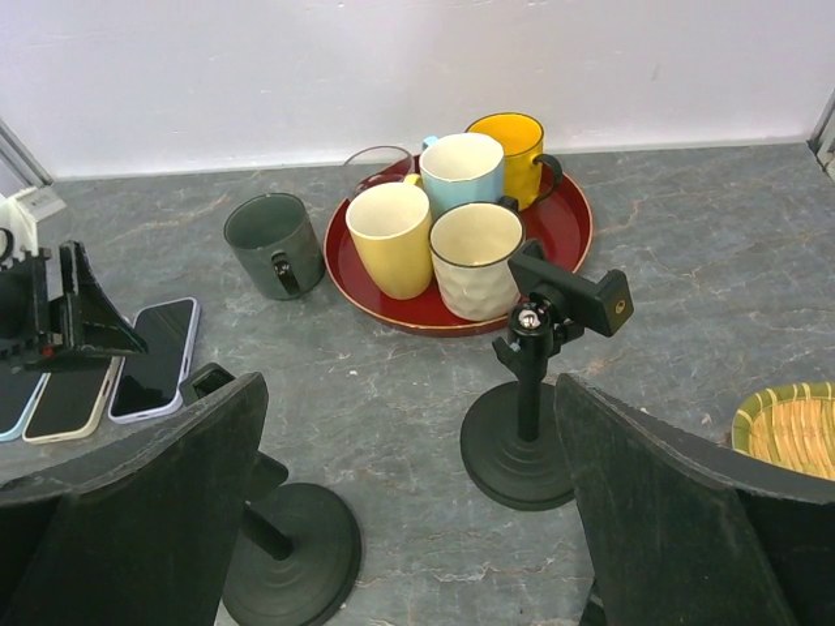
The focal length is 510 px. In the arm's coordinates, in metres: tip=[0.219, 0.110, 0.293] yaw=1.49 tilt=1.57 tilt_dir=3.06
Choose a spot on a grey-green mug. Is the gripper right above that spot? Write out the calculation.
Grey-green mug: at (285, 248)
Where the gripper would land: (480, 594)
Offset right in the image ≈ -0.164 m
Offset up in the image ≈ 0.307 m
Image right, in the arm's axes = (cos(yaw), sin(yaw)) = (cos(1.49), sin(1.49)) = (0.081, 0.997)
Image up, in the arm's axes = (-sin(yaw), cos(yaw)) = (-0.997, 0.081)
Move = offset right × image right + offset up × image up = -0.164 × (0.081, 0.997) + 0.307 × (-0.997, 0.081) = (-0.319, -0.139) m
Goal = tip + move = (0.219, 0.110) + (-0.319, -0.139) = (-0.100, -0.029) m
Length of the move = √((-0.319)² + (-0.139)²) = 0.348 m
Lined up (within 0.02 m)? 0.348 ≥ 0.02, so no
